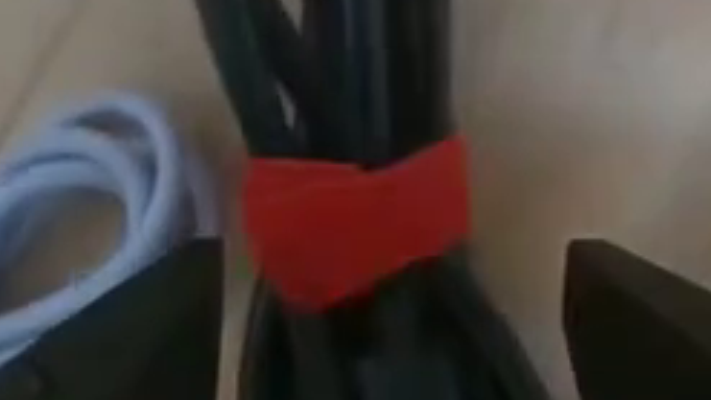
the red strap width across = 1.7 cm
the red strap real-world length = 2.9 cm
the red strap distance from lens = 11.7 cm
